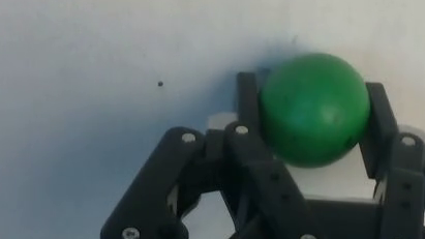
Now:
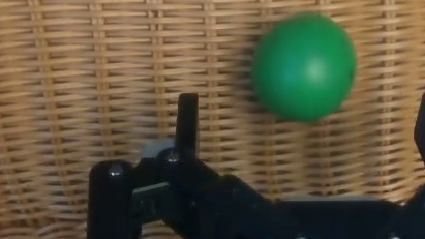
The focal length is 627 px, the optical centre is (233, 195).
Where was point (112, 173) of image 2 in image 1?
moved
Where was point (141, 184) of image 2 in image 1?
moved
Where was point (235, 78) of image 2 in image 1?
out of view
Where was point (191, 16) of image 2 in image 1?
out of view
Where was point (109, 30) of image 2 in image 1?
out of view
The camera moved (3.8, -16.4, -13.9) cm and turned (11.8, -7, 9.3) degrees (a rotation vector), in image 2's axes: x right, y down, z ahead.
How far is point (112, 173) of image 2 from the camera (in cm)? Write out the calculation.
Same point in image 1: it moved, so can't triangulate
Depth ≈ 17.7 cm
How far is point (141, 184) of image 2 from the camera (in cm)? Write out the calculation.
Same point in image 1: it moved, so can't triangulate
Depth ≈ 17.6 cm
